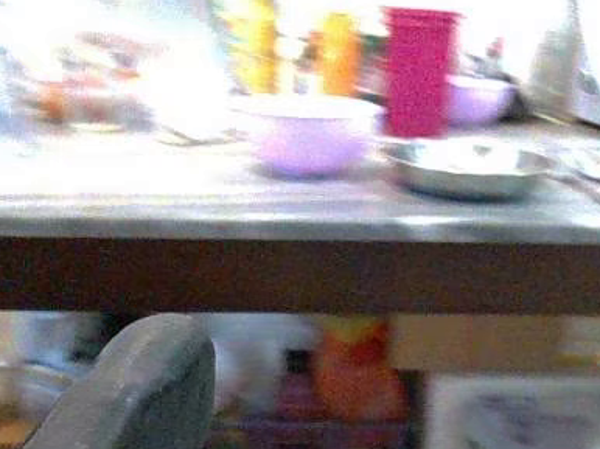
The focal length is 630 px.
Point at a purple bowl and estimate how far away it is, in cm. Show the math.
Location: (477, 100)
Edge pixels: (481, 78), (481, 125)
Size in pixels = 125 - 78 = 47 px
Physical size ≈ 6.7 cm
Depth = focal length × physical size / size in pixels = 630 × 6.7 / 47 = 89.8 cm
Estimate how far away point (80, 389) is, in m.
0.07
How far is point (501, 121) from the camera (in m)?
1.01
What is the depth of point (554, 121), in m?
1.07
